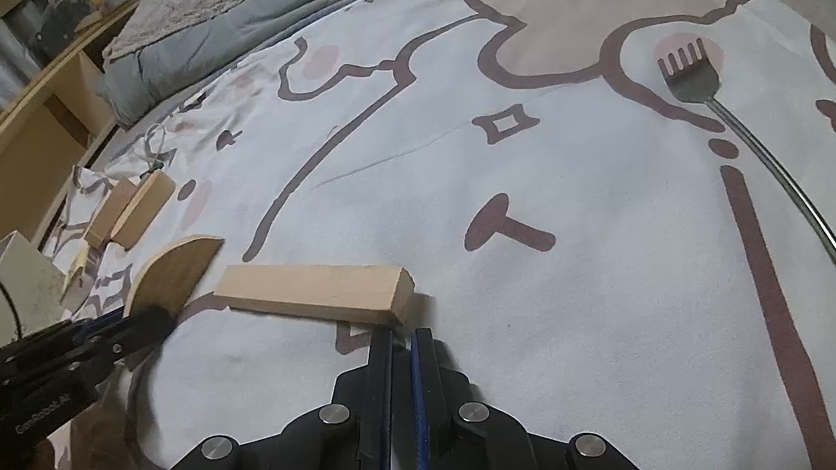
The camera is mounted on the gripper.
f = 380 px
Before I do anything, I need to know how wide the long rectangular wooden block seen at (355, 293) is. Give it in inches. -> Around 0.8in across.
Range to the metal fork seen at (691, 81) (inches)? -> Approximately 4.7in.
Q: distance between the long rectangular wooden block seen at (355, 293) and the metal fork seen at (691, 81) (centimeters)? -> It's about 17.0cm.
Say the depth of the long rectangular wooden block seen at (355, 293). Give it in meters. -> It's 0.127m away.
